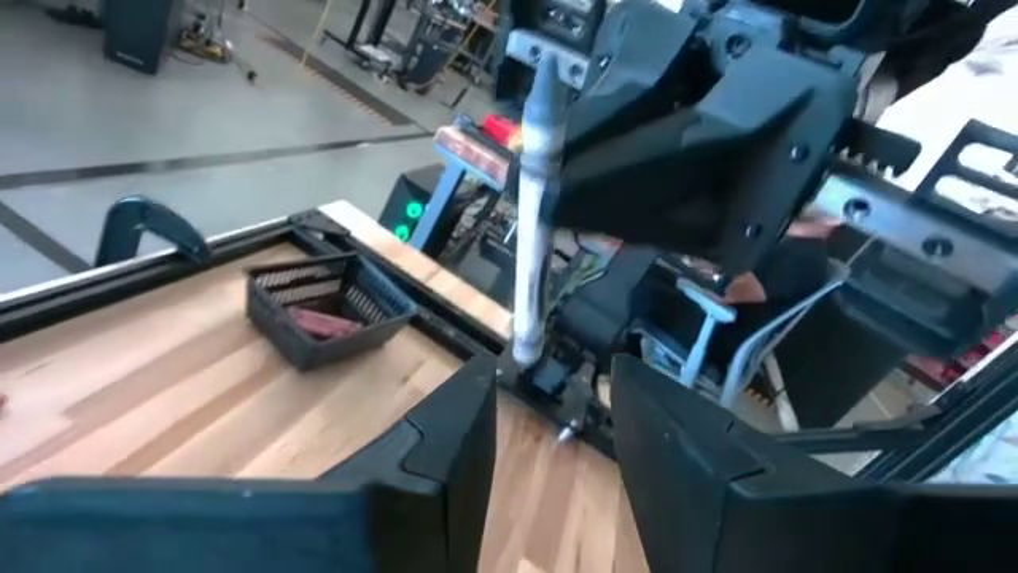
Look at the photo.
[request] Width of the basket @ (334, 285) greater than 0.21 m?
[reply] no
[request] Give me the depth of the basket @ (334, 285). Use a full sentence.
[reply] Looking through the camera, the basket @ (334, 285) is about 59.8 cm away.
